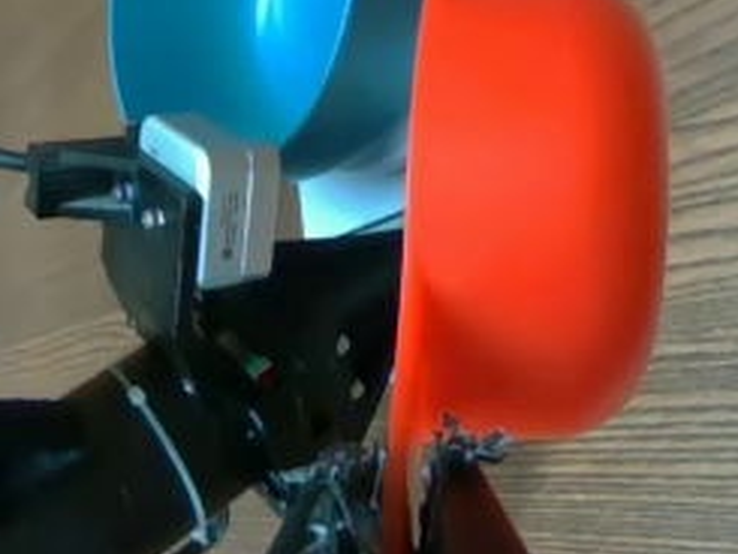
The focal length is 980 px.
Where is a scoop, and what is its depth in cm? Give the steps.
Pixel: (534, 185)
Edges: (402, 308), (655, 326)
Apparent size = sqrt((655 - 402)**2 + (326 - 308)**2) = 254 px
Actual size ~ 2.9 cm
Depth = focal length * actual size / apparent size = 980 * 2.9 / 254 = 11.2 cm
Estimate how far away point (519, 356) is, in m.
0.105
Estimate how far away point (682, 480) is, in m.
0.310
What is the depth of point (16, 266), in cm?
72.3
